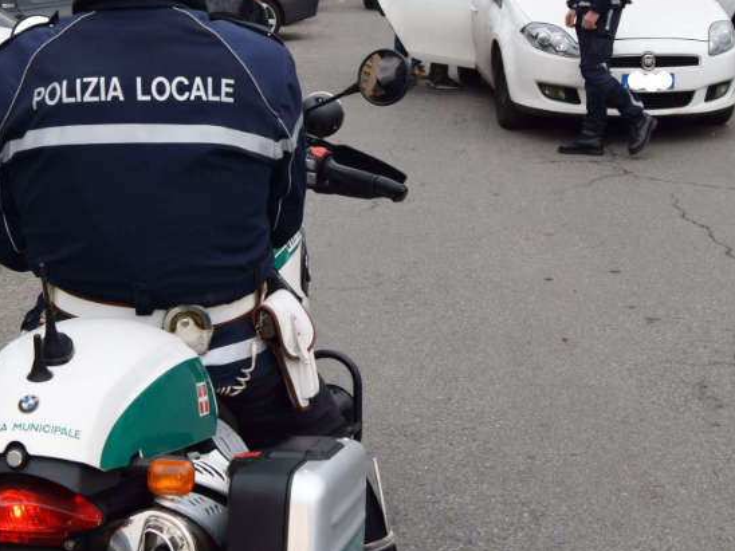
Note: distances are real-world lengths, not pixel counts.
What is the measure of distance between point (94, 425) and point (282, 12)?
1769cm

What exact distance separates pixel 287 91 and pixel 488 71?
945 centimetres

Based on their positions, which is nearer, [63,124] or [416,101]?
[63,124]

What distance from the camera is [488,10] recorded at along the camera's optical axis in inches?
464

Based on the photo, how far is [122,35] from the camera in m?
2.48

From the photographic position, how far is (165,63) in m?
2.43

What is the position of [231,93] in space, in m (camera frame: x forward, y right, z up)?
(2.46, -0.24, 0.32)

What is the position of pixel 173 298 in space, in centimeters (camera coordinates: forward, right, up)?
(251, -35, -4)

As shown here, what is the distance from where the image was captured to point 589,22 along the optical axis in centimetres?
967

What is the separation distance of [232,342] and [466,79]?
12.5 metres

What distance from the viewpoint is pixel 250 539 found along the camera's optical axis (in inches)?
84.4

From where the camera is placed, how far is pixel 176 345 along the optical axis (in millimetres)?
2294

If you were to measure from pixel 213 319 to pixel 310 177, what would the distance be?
0.70 metres

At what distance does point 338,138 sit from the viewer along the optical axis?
10.4 metres

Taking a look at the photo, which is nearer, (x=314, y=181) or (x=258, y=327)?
(x=258, y=327)

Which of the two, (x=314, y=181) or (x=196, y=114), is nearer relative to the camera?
(x=196, y=114)

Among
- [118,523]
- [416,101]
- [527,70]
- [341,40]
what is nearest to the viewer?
[118,523]

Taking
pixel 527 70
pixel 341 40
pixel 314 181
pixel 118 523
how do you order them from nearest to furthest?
pixel 118 523 < pixel 314 181 < pixel 527 70 < pixel 341 40

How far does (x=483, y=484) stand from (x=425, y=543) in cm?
46

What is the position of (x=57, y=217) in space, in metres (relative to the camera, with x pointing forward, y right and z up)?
(2.50, -0.55, 0.10)

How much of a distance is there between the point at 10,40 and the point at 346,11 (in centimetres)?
2294

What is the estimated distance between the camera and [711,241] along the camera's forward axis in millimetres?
7635

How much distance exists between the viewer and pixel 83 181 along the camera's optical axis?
2.43 metres
